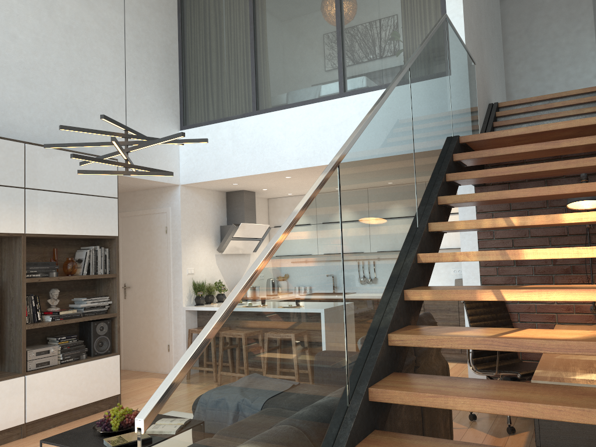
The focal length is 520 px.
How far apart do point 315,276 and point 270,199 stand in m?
6.64

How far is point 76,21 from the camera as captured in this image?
17.7 ft

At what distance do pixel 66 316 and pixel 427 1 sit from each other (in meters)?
4.62

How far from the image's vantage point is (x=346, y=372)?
6.46ft

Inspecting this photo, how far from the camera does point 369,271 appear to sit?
88.5 inches

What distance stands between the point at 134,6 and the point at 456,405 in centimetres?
591

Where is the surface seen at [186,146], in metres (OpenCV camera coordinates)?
(-1.42, -0.98, 6.58)

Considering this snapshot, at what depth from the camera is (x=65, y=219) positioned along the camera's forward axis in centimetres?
473

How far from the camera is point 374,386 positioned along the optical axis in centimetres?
206

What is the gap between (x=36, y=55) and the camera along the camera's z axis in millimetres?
4966

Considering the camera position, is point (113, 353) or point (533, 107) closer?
point (113, 353)

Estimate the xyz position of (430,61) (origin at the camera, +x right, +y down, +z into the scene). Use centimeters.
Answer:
(89, -108, 346)

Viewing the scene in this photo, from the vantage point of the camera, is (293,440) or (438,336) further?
(438,336)

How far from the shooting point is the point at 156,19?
254 inches

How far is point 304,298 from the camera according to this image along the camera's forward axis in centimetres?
172

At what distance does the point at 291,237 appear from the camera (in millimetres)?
1673

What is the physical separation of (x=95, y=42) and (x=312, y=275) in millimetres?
4904

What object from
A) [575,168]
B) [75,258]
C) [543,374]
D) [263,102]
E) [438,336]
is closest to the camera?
[438,336]

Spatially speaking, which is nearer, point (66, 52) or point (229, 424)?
point (229, 424)

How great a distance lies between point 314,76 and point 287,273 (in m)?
4.51

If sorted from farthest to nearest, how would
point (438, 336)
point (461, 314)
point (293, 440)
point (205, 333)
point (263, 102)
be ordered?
point (461, 314)
point (263, 102)
point (438, 336)
point (293, 440)
point (205, 333)

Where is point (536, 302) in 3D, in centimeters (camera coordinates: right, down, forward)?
(209, 70, 452)

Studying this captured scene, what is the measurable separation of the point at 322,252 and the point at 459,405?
74cm
